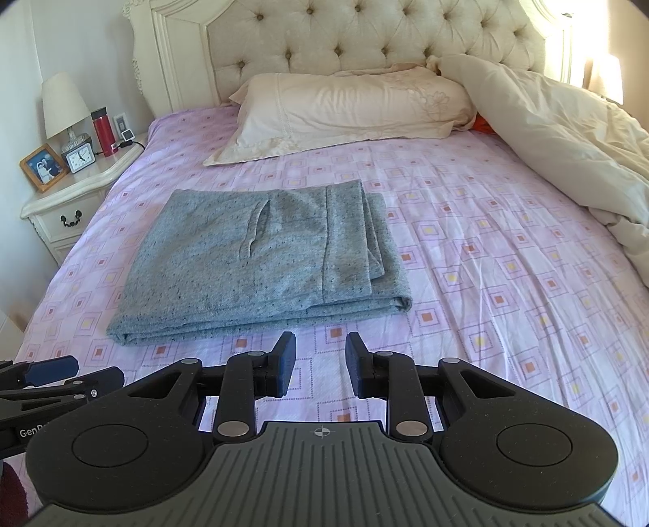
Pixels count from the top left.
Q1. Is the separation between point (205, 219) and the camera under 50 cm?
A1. Yes

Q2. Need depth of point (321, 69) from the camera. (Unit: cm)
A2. 82.3

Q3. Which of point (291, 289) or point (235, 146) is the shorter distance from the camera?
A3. point (291, 289)

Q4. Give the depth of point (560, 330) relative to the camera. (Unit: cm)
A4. 23.0

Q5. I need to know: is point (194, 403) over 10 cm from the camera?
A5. No

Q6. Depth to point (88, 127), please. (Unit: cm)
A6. 84.0

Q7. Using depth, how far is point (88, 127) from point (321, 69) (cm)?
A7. 93.3

